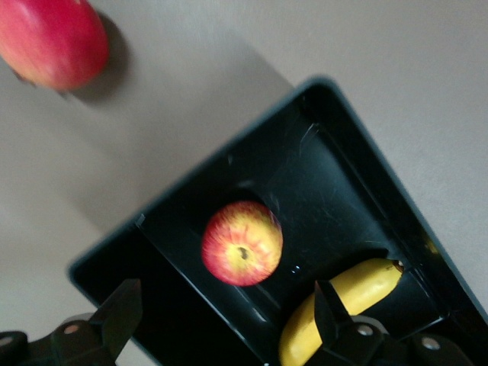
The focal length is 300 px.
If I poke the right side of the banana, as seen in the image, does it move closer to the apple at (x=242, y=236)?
yes

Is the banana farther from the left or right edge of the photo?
left

